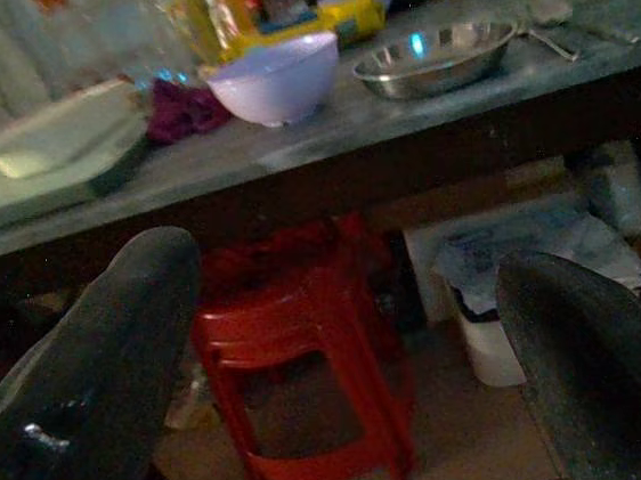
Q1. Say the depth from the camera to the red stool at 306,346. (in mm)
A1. About 701 mm.

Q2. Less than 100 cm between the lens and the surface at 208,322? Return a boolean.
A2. True

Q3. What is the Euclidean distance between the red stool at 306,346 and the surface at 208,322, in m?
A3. About 0.151 m.

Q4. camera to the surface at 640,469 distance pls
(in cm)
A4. About 6.1 cm.

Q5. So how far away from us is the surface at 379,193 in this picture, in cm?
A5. About 45.0 cm.

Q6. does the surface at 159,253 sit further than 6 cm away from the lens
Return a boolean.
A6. True

